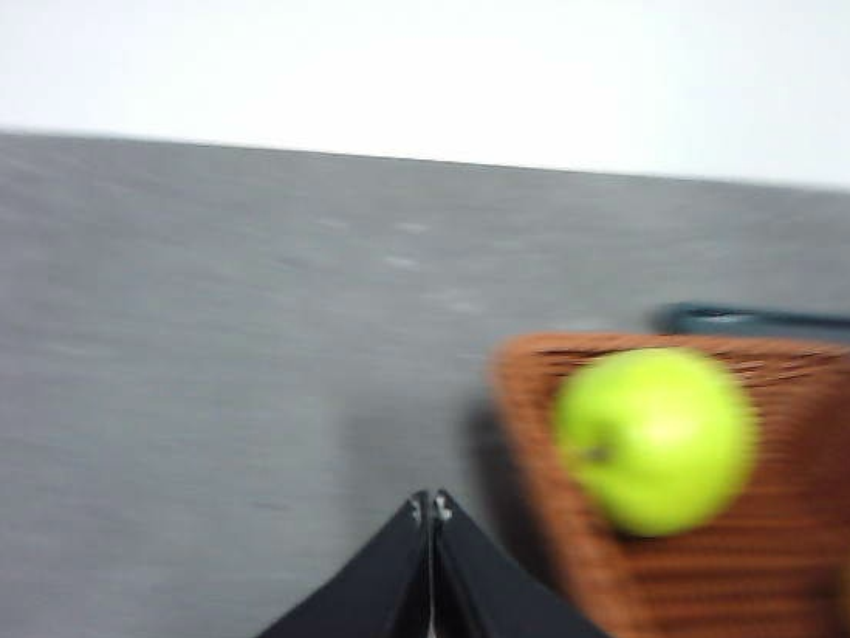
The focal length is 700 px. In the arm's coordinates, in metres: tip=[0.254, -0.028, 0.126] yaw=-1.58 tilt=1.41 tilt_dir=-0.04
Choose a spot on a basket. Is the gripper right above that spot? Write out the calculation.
Basket: pixel (754, 576)
Where the gripper would land: below the picture
Gap right in the picture ≈ 0.146 m
Gap up in the picture ≈ 0.100 m
Picture right, in the arm's axes = (cos(yaw), sin(yaw)) = (cos(-1.58), sin(-1.58)) = (-0.009, -1.000)
Picture up, in the arm's axes = (-sin(yaw), cos(yaw)) = (1.000, -0.009)
Move = gap right × picture right + gap up × picture up = 0.146 × (-0.009, -1.000) + 0.100 × (1.000, -0.009) = (0.099, -0.147) m
Goal = tip + move = (0.254, -0.028) + (0.099, -0.147) = (0.353, -0.175) m
Distance to move = √(0.099² + (-0.147)²) = 0.177 m
Lined up (within 0.02 m)? 0.177 ≥ 0.02, so no
